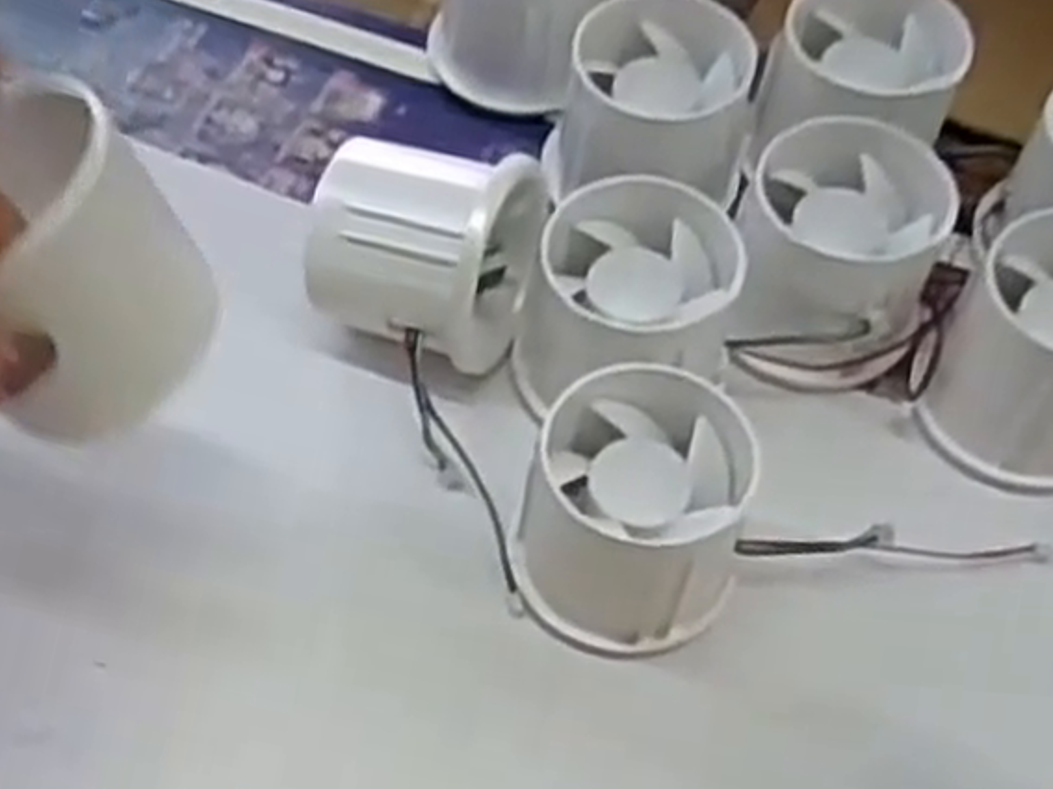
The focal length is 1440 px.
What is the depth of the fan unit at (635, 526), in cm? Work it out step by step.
Edges: (635, 362), (635, 656)
True size ≈ 7.3 cm
Apparent size = 656 - 362 = 294 px
Depth = focal length · true size / apparent size = 1440 · 7.3 / 294 = 35.8 cm
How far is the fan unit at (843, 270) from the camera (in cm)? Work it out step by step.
Edges: (839, 116), (839, 391)
True size ≈ 7.5 cm
Apparent size = 391 - 116 = 275 px
Depth = focal length · true size / apparent size = 1440 · 7.5 / 275 = 39.3 cm
